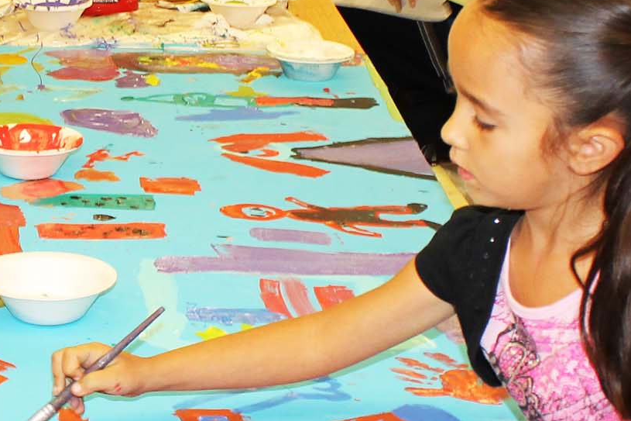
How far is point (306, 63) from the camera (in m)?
2.781
